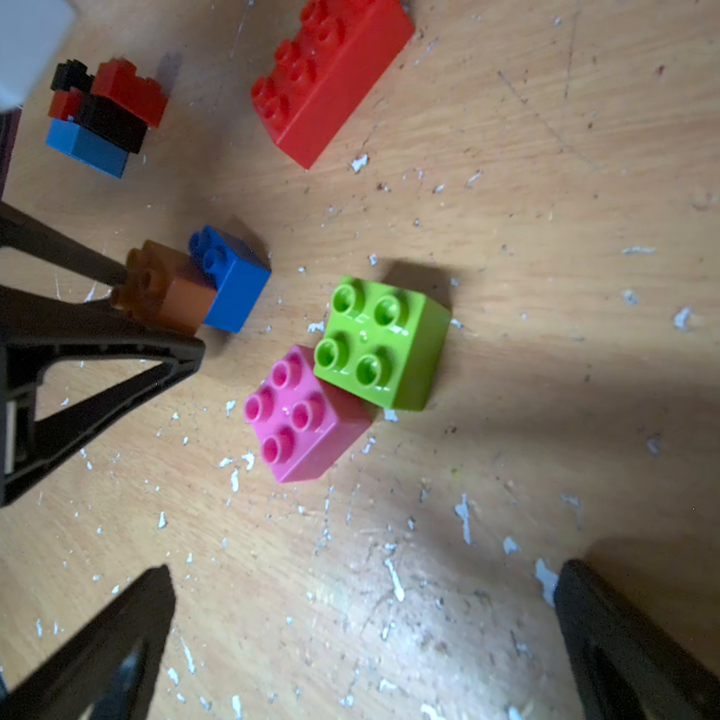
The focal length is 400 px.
Operator: Tell me how the hand must move, in its own frame, to be at the green brick at (378, 340). Answer in a sentence.
Robot: In the end effector's own frame, reaching the green brick at (378, 340) takes a move of 0.7 centimeters right, 4.0 centimeters up and 4.3 centimeters forward.
Operator: Estimate the sideways and vertical offset of the long red brick at (329, 75) from the gripper's line of sight. Answer in a sentence.
Robot: Centering the claw on the long red brick at (329, 75) means moving it 1.0 centimeters left and 10.8 centimeters up.
Operator: Quick one: gripper-relative move to the pink brick at (300, 418), all three components? Answer in a sentence.
Robot: In gripper coordinates, the offset from the fingertips to the pink brick at (300, 418) is 1.7 centimeters left, 1.5 centimeters up and 4.3 centimeters forward.
Operator: What's the camera depth reading for the long red brick at (329, 75)? Answer in a sentence.
Robot: Seen from the camera, the long red brick at (329, 75) lies at a depth of 14.9 centimeters.
